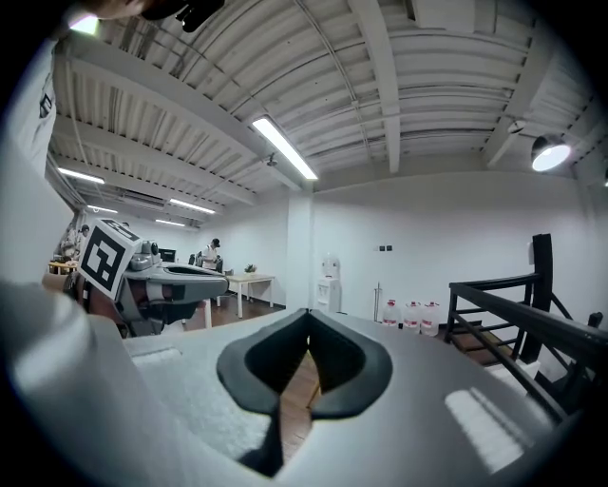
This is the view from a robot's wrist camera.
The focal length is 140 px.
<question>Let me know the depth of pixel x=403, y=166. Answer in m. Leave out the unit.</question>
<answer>2.004</answer>
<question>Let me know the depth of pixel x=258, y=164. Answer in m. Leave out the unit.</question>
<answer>1.852</answer>
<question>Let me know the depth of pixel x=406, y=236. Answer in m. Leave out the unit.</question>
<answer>1.992</answer>
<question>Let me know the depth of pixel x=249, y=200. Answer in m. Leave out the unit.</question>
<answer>3.453</answer>
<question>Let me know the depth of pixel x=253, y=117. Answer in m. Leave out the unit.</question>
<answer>1.395</answer>
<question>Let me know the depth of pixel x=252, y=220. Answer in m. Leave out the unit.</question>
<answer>3.659</answer>
